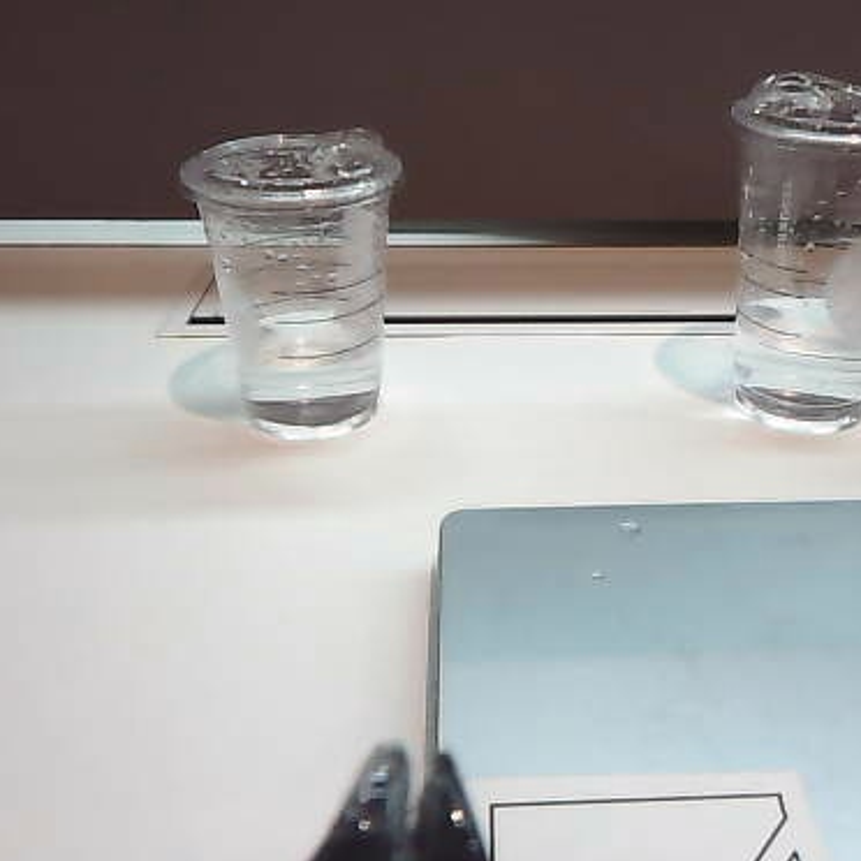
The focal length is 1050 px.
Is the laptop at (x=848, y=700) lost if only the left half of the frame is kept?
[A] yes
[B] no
A
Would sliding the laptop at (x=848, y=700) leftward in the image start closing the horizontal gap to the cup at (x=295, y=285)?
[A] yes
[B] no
A
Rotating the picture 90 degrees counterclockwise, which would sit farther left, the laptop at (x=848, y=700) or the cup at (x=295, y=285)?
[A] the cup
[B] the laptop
A
